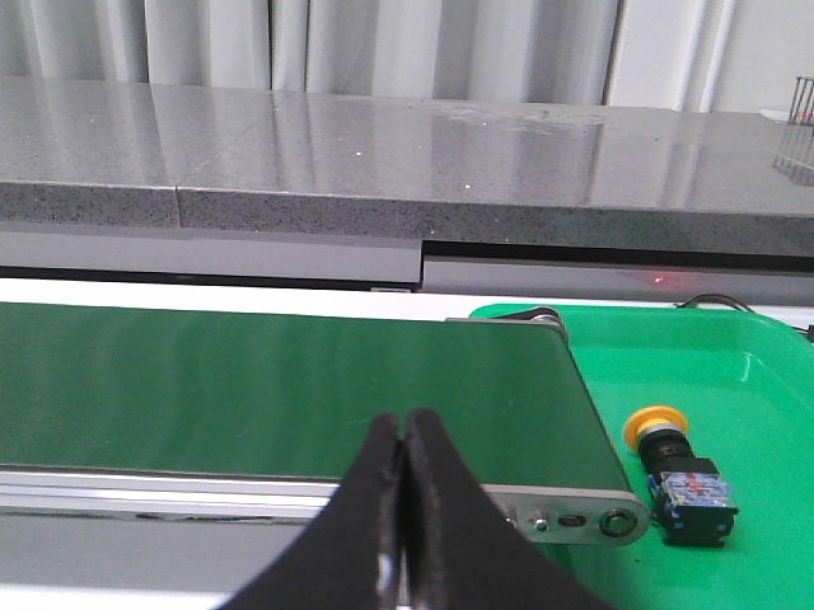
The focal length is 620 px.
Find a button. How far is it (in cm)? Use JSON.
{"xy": [677, 461], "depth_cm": 34.6}
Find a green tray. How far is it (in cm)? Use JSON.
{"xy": [712, 369], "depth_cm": 49.9}
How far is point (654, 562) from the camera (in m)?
0.321
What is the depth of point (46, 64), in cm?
111.5
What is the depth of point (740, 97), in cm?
114.4
